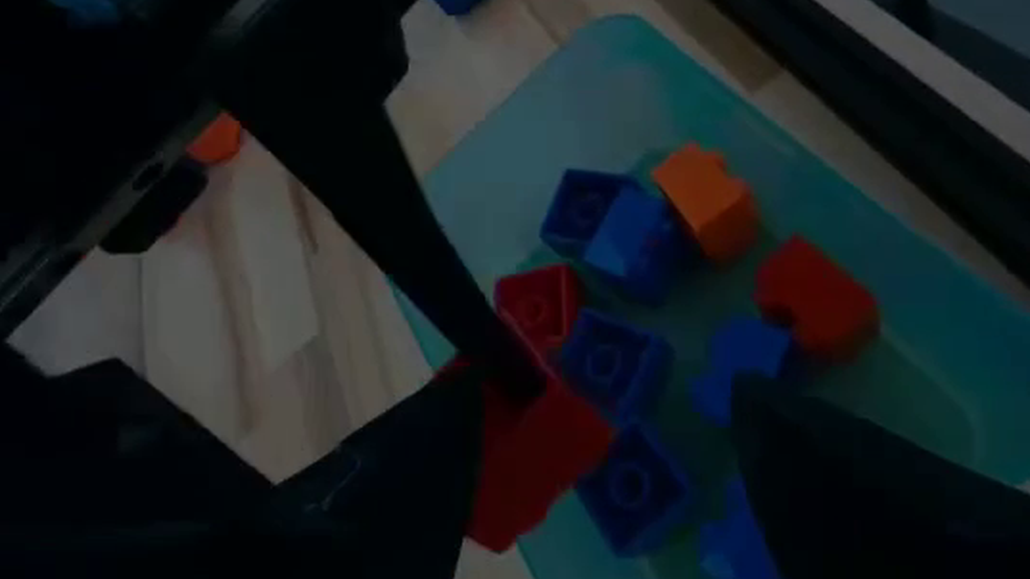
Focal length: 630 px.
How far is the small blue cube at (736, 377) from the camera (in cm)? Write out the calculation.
Actual size ≈ 3.3 cm
Edge pixels: (716, 423), (761, 321)
Apparent size = √((761 - 716)² + (423 - 321)²) = 111 px
Distance = focal length × actual size / apparent size = 630 × 3.3 / 111 = 18.7 cm
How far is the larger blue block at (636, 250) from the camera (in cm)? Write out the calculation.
Actual size ≈ 3.4 cm
Edge pixels: (618, 285), (664, 199)
Apparent size = √((664 - 618)² + (285 - 199)²) = 98 px
Distance = focal length × actual size / apparent size = 630 × 3.4 / 98 = 21.9 cm
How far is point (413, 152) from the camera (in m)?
0.350
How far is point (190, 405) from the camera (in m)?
0.359
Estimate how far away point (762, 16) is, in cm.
25.4
